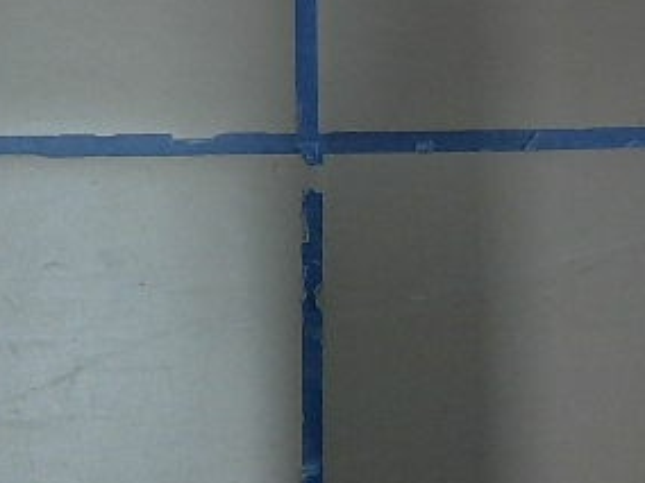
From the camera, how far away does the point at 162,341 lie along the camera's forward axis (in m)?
0.495

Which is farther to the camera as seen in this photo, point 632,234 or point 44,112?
point 632,234

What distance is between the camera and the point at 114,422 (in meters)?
0.501

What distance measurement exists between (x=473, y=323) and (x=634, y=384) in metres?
0.085

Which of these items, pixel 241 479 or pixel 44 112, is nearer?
pixel 44 112

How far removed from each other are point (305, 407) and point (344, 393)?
19 millimetres

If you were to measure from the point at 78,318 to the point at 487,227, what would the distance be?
194 millimetres

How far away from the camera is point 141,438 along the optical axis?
1.653 ft

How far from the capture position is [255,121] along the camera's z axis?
18.78 inches

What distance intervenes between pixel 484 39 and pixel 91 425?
0.256m

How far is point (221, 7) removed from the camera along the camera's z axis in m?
0.465

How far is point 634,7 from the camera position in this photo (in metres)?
0.480

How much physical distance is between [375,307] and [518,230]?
0.250 ft

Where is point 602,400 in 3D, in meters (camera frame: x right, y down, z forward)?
(0.135, 0.076, 0.518)

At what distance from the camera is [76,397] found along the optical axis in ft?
1.632

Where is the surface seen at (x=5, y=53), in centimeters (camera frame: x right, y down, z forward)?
(-14.1, -8.4, 46.2)

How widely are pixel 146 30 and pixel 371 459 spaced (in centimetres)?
22.8

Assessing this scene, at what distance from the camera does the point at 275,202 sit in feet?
1.593

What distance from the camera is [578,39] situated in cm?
48.1

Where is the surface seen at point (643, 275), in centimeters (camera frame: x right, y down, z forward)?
(15.3, 1.6, 50.7)
